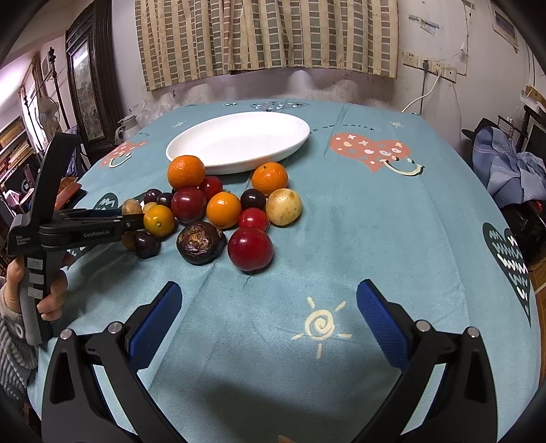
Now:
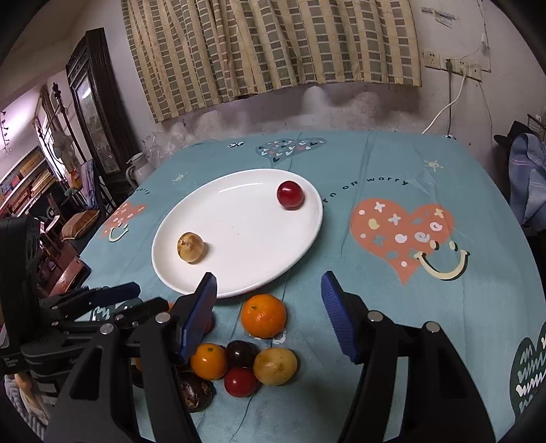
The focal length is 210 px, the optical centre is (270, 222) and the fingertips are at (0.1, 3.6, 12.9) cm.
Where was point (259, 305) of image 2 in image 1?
[269, 165]
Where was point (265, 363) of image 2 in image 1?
[277, 195]
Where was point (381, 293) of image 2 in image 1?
[355, 173]
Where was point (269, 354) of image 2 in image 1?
[280, 190]
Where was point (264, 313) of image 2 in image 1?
[273, 171]
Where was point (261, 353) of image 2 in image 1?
[273, 193]
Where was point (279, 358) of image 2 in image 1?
[290, 192]
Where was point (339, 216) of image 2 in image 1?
[321, 139]
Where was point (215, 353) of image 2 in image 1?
[231, 198]
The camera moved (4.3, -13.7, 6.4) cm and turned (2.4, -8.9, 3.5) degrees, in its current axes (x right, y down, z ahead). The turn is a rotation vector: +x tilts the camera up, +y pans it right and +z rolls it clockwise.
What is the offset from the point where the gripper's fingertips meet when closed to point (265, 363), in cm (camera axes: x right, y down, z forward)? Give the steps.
Same point in image 1: (277, 195)
Lens distortion: too large to triangulate
Depth ~ 14.3 cm
Right of the camera ~ -0.4 cm
Down from the camera ~ 11.5 cm
From the fingertips = (right, down, depth) - fingertips = (-0.4, 11.5, 14.3) - (0.1, 3.6, 12.9) = (-0.5, 7.9, 1.4) cm
Between the fingers? no
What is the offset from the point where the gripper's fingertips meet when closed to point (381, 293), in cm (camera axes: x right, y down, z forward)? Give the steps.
Same point in image 1: (355, 173)
Lens distortion: too large to triangulate
Depth ~ 18.5 cm
Right of the camera ~ 11.5 cm
Down from the camera ~ 7.3 cm
From the fingertips = (right, down, depth) - fingertips = (11.5, 7.3, 18.5) - (0.1, 3.6, 12.9) = (11.4, 3.7, 5.6) cm
Between the fingers? no
